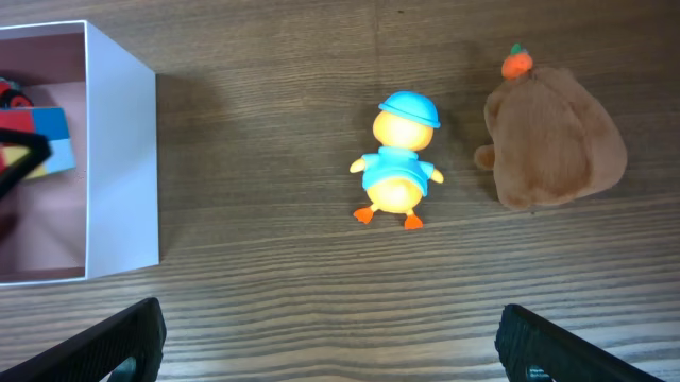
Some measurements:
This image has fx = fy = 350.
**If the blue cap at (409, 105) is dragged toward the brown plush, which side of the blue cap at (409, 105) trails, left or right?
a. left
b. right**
a.

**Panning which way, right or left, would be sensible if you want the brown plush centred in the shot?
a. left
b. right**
b.

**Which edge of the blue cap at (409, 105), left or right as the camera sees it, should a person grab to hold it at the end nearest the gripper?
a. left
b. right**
a.

